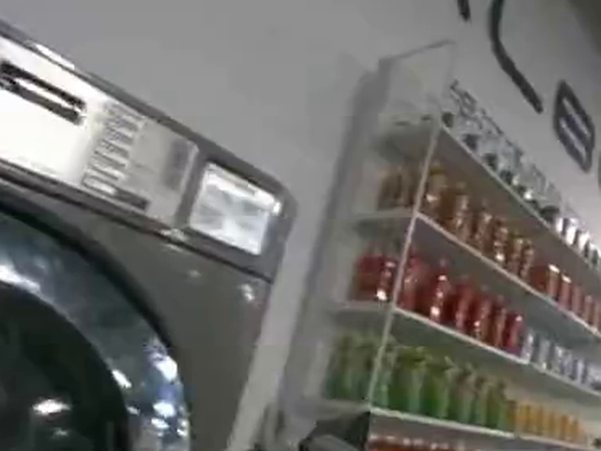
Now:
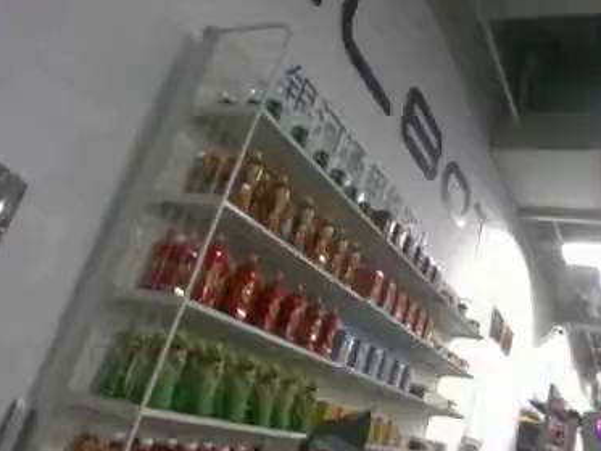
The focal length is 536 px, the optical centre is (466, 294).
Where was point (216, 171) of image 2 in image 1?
[402, 187]
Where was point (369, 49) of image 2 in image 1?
[517, 52]
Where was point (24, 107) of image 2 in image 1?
[254, 155]
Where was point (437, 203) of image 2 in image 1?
[596, 195]
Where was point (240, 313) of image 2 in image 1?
[436, 316]
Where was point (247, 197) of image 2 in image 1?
[431, 207]
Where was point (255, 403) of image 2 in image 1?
[454, 401]
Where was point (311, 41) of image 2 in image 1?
[466, 54]
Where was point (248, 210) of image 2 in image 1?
[434, 218]
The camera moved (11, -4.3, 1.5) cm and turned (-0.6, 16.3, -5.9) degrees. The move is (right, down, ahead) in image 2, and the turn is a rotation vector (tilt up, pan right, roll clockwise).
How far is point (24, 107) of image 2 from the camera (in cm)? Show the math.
Same point in image 1: (254, 155)
Lens distortion: too large to triangulate
Depth by eye ≈ 136.4 cm
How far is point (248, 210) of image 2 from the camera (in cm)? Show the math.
Same point in image 1: (434, 218)
Lens distortion: small
Without the rotation = (434, 218) rotated by (0.6, -16.3, 5.9) degrees = (283, 196)
Shift in x = 283 − 248 = 35 px
Pixels from centre = 283 − 466 = -183 px
Depth = (focal length × move right − pixels from centre × move ahead) / shift = (536 × 11 − (-183) × 1.5) / 35 = (5896 − (-274.5)) / 35 = 6170.5 / 35 = 176.3 cm
